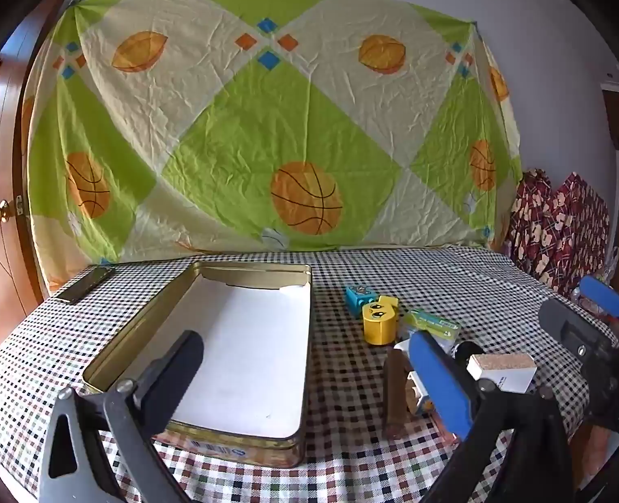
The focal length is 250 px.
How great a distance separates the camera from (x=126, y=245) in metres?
0.45

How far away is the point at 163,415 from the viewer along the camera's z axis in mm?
62

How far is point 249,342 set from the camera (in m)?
0.27

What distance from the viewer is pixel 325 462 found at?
0.14m

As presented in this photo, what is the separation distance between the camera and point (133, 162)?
414 millimetres

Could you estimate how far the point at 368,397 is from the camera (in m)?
0.20

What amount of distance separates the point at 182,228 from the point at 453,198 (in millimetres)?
696

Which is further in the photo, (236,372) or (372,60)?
(372,60)

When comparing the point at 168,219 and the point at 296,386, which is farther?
the point at 168,219

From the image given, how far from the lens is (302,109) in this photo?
0.45 m

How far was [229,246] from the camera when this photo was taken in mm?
547

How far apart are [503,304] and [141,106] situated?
81.8 cm

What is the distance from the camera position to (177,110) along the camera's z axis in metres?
0.39

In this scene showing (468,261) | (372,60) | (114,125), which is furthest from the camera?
(468,261)

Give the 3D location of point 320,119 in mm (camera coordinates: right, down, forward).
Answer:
(23, -277, 468)

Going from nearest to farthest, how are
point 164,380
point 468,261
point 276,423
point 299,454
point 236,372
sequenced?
point 164,380 < point 299,454 < point 276,423 < point 236,372 < point 468,261

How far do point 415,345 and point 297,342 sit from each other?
0.641ft

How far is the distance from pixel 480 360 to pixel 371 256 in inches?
16.65

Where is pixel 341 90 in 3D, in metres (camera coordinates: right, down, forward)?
(0.070, -0.352, 0.456)

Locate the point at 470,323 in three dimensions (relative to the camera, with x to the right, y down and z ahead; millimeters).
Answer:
(248, 108, 312)

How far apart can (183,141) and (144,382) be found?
486 mm

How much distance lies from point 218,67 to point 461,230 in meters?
0.75

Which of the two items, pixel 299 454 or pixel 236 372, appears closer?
pixel 299 454
